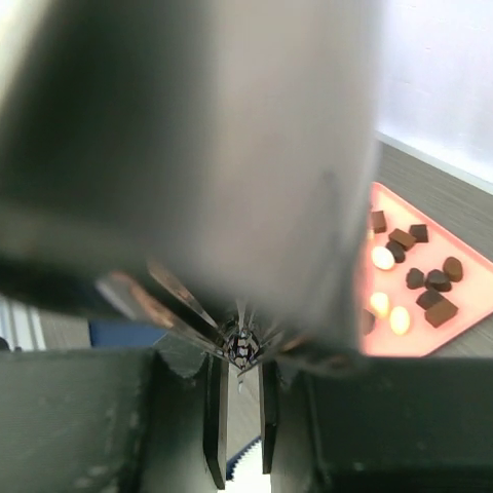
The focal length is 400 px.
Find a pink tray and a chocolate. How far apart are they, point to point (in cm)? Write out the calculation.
Pink tray: pixel (485, 290), depth ≈ 51.1 cm
Chocolate: pixel (444, 310), depth ≈ 49.3 cm
Difference in the image plane ≈ 6.6 cm
Depth difference = 51.1 - 49.3 = 1.8 cm
Total distance = √(difference in the image plane² + depth difference²) = √(6.6² + 1.8²) = 6.8 cm
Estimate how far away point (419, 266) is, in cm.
55.9
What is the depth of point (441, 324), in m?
0.49
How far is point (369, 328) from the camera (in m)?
0.50
